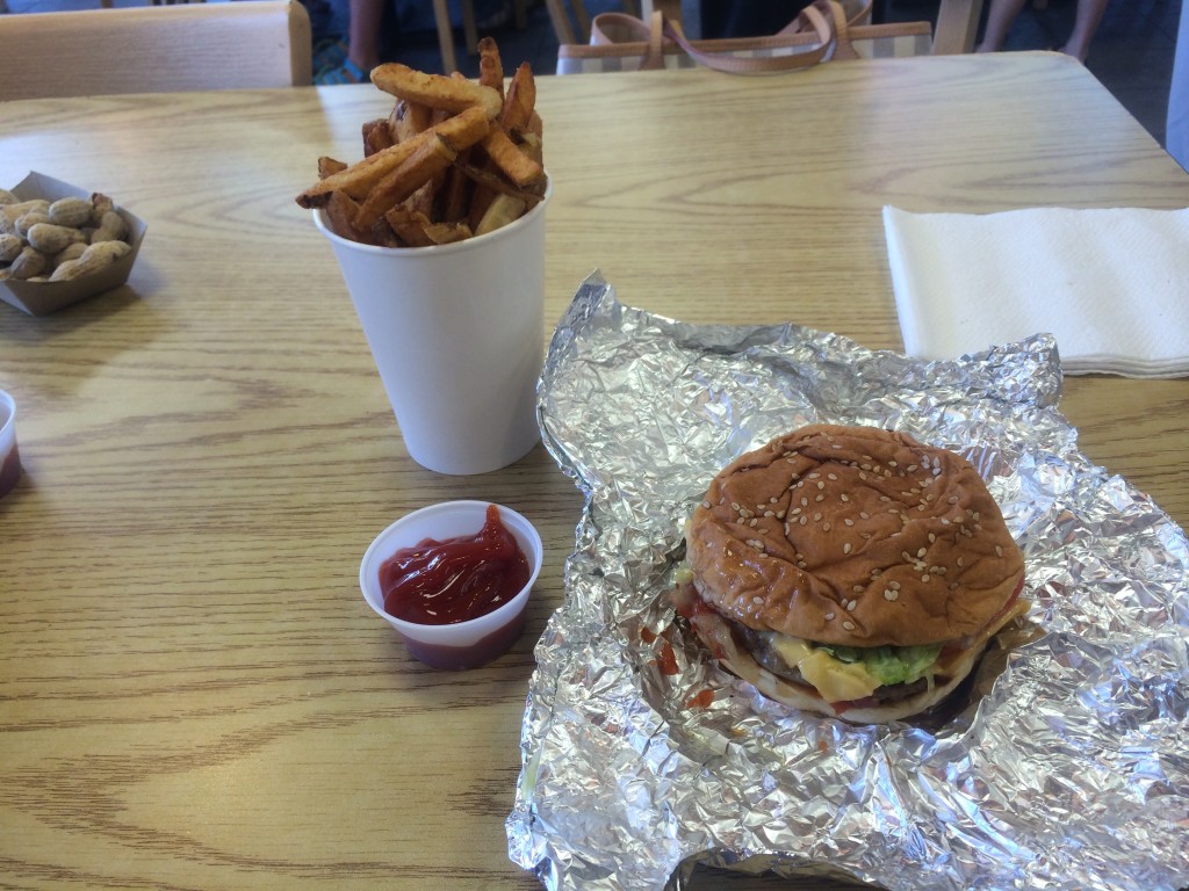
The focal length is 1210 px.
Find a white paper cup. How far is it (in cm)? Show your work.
Position in the image: (456, 340)
Endpoints: (436, 245), (485, 471)
Span in the image = sqrt((485 - 436)**2 + (471 - 245)**2) = 231 px
True span ~ 9.2 cm
Distance from the camera = focal length * true span / span in the image = 1210 * 9.2 / 231 = 48.2 cm
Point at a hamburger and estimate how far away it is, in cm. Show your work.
Position in the image: (849, 572)
Endpoints: (687, 559), (1023, 584)
Span in the image = sqrt((1023 - 687)**2 + (584 - 559)**2) = 337 px
True span ~ 12.1 cm
Distance from the camera = focal length * true span / span in the image = 1210 * 12.1 / 337 = 43.4 cm
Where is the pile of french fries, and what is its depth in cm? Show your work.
Position in the image: (438, 158)
Endpoints: (326, 219), (535, 103)
Span in the image = sqrt((535 - 326)**2 + (219 - 103)**2) = 239 px
True span ~ 8.8 cm
Distance from the camera = focal length * true span / span in the image = 1210 * 8.8 / 239 = 44.6 cm
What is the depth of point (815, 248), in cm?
65.9
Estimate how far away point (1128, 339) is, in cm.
56.1
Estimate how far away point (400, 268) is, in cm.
44.6
